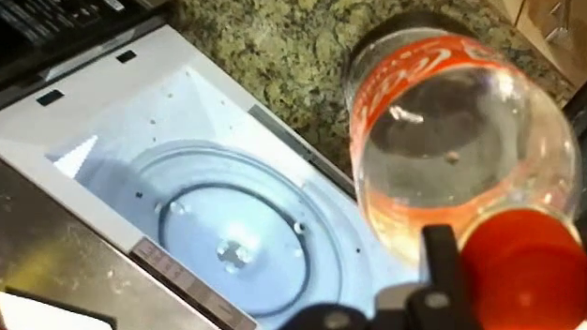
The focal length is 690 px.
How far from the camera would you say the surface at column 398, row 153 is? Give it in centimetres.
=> 21.6cm
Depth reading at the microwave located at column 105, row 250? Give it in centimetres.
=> 47.1cm
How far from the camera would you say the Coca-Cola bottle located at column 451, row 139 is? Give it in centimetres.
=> 20.7cm
